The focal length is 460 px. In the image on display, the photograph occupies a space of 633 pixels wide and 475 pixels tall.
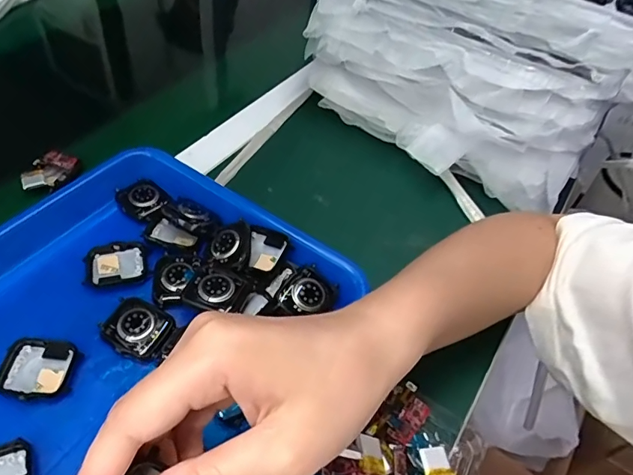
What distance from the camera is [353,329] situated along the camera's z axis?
7.92 inches

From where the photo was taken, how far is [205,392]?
0.160 meters

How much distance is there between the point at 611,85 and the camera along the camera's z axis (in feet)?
1.196

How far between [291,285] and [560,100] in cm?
26.3

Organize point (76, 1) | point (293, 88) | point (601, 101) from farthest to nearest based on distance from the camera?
point (76, 1) → point (293, 88) → point (601, 101)

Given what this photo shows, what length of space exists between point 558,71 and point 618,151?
2.706ft

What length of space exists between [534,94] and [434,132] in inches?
3.49

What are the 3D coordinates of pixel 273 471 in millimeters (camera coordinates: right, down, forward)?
(-15, 82, 160)

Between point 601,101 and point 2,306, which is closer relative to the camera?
point 2,306

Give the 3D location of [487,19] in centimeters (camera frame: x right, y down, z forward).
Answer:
(13.8, -17.8, 38.9)

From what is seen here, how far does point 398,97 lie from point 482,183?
4.53 inches

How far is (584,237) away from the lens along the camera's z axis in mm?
307

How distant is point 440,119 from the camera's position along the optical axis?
17.58 inches

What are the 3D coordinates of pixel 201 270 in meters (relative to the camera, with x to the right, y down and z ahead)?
(-0.083, 0.024, 0.326)

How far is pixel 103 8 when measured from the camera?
1456mm

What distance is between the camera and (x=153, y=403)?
6.10 inches

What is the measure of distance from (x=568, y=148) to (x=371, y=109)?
0.178m

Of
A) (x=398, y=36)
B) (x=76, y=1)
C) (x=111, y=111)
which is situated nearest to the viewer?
(x=398, y=36)

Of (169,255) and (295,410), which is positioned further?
(169,255)

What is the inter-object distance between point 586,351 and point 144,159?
0.355 metres

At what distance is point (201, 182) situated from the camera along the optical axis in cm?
38.3

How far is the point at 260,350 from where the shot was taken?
169 mm
